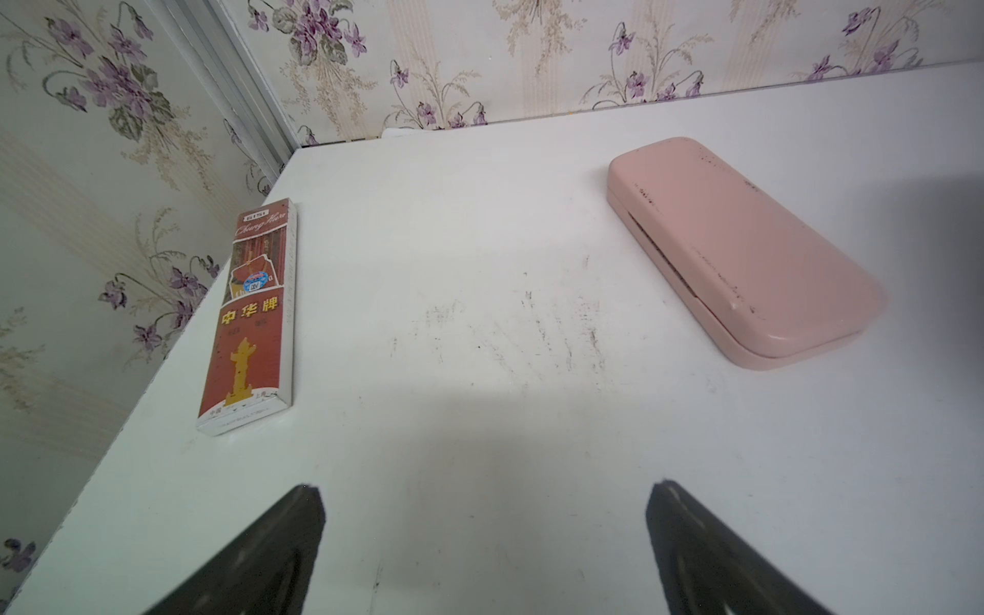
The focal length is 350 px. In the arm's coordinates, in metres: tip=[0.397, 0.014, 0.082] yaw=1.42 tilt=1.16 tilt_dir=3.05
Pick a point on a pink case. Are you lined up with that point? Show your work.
Pink case: pixel (780, 298)
Going straight down, the gripper lands at: (511, 539)
Gap right in the image ≈ 0.141 m
Gap up in the image ≈ 0.087 m
Image right, in the arm's axes = (cos(yaw), sin(yaw)) = (cos(1.42), sin(1.42)) = (0.150, 0.989)
Image up, in the arm's axes = (-sin(yaw), cos(yaw)) = (-0.989, 0.150)
Move = gap right × image right + gap up × image up = 0.141 × (0.150, 0.989) + 0.087 × (-0.989, 0.150) = (-0.065, 0.152) m
Goal = tip + move = (0.397, 0.014) + (-0.065, 0.152) = (0.332, 0.166) m
Length of the move = √((-0.065)² + 0.152²) = 0.165 m
Lined up (within 0.02 m)? 0.165 ≥ 0.02, so no
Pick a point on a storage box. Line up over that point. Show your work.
Storage box: pixel (247, 383)
Going straight down, the gripper lands at: (511, 539)
Gap right in the image ≈ -0.151 m
Gap up in the image ≈ 0.075 m
Image right, in the arm's axes = (cos(yaw), sin(yaw)) = (cos(1.42), sin(1.42)) = (0.150, 0.989)
Image up, in the arm's axes = (-sin(yaw), cos(yaw)) = (-0.989, 0.150)
Move = gap right × image right + gap up × image up = -0.151 × (0.150, 0.989) + 0.075 × (-0.989, 0.150) = (-0.097, -0.138) m
Goal = tip + move = (0.397, 0.014) + (-0.097, -0.138) = (0.300, -0.124) m
Length of the move = √((-0.097)² + (-0.138)²) = 0.169 m
Lined up before moving (within 0.02 m)? 0.169 ≥ 0.02, so no
